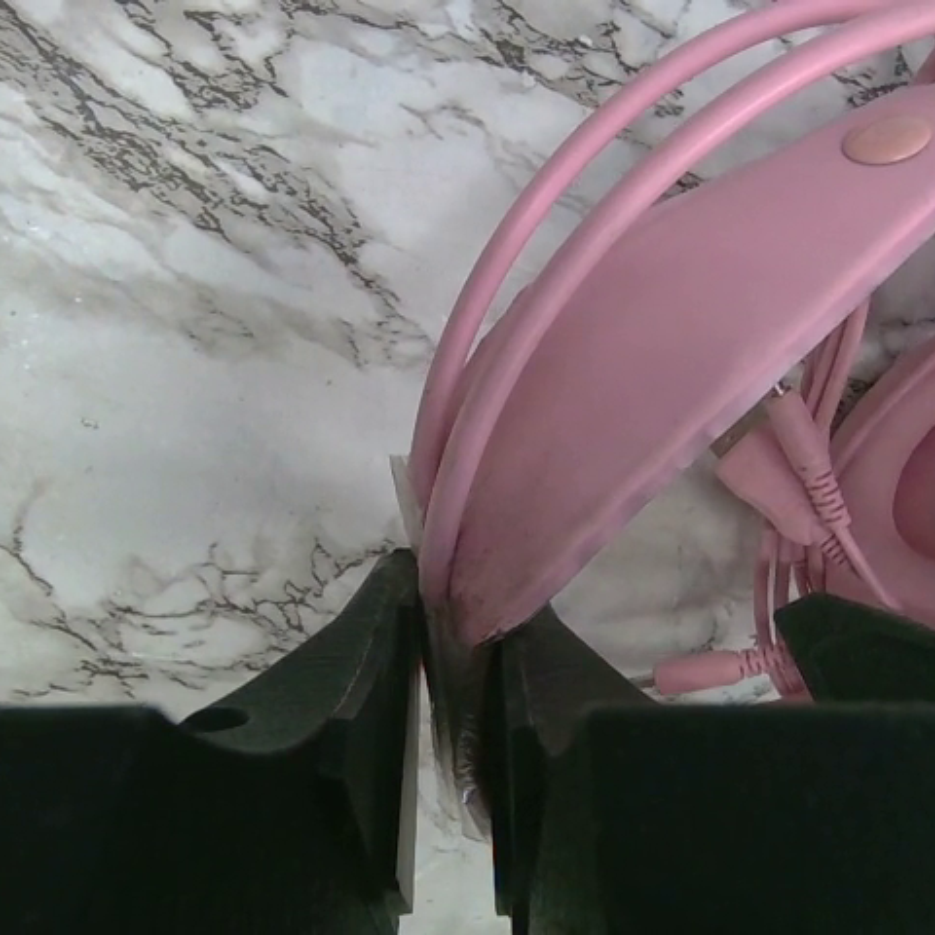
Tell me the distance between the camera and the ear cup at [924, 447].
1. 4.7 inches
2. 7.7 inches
2
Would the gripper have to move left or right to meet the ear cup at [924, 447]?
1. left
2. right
2
